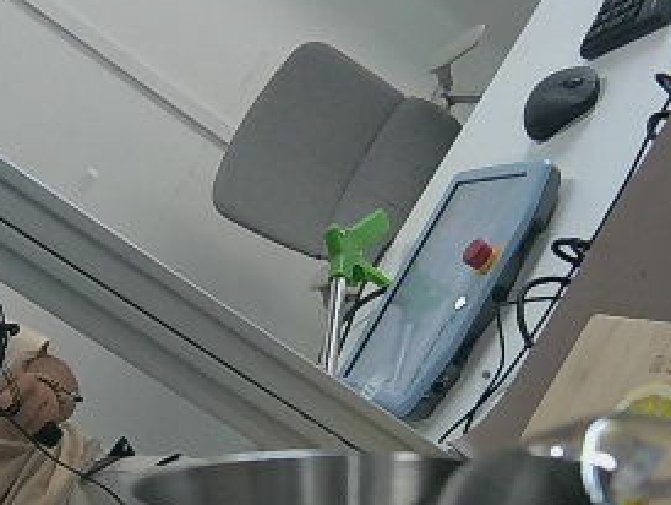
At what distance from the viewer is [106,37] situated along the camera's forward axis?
2586mm

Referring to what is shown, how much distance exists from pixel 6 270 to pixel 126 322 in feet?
0.251

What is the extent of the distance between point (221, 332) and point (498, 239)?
1.641ft

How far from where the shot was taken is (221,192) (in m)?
2.180

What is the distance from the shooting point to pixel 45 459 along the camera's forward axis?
173.8cm

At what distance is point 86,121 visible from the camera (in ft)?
8.450

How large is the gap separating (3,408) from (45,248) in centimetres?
79.1

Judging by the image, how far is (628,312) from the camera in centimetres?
71.1

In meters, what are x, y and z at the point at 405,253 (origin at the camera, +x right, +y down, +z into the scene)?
(0.085, 0.002, 1.403)

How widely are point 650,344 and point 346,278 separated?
0.680 m

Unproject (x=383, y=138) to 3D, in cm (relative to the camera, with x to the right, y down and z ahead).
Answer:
(9.5, -23.1, 233.0)

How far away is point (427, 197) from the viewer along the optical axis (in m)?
1.466

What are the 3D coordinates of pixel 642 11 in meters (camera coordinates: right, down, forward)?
(0.317, -0.249, 1.212)

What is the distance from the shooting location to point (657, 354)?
626 millimetres

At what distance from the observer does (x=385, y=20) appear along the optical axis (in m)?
2.828

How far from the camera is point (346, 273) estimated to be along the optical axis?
129.7 cm

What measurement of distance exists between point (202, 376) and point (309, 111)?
1.647m
